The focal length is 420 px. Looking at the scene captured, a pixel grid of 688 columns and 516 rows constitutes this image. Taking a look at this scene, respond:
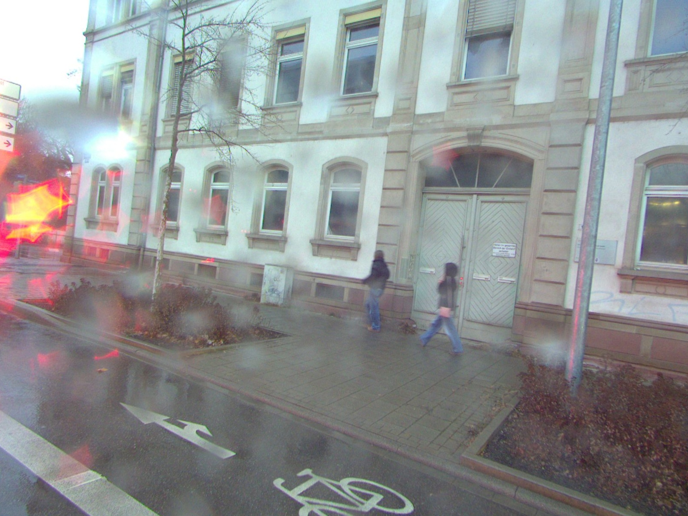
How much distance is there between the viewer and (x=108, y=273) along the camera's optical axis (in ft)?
51.7

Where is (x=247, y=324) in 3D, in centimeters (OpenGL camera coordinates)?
(-176, -117, -781)

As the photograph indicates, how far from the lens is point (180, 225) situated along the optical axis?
14.5 metres

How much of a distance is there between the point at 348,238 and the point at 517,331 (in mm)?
4630

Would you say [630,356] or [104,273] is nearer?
[630,356]

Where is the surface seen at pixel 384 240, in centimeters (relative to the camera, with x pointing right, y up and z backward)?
(97, 40, -1006)

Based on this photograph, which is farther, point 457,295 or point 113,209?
point 113,209

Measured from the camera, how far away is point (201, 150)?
14.1 m

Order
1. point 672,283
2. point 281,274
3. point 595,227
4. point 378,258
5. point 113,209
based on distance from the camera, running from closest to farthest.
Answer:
point 672,283 → point 595,227 → point 378,258 → point 281,274 → point 113,209

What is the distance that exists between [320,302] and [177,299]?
4.12m

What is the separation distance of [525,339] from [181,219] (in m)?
11.3

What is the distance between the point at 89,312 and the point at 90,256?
36.8 ft

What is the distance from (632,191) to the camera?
296 inches

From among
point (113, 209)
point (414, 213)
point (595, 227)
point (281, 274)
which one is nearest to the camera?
point (595, 227)

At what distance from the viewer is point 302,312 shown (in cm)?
1083

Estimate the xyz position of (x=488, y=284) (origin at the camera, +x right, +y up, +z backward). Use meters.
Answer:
(3.17, -0.55, -9.22)

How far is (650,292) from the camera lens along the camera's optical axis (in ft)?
23.8

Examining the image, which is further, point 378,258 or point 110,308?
point 378,258

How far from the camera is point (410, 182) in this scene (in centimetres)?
992

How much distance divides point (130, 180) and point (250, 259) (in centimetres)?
677

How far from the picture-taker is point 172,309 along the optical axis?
7.45m

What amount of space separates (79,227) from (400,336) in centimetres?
1531

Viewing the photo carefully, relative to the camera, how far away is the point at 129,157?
16085mm
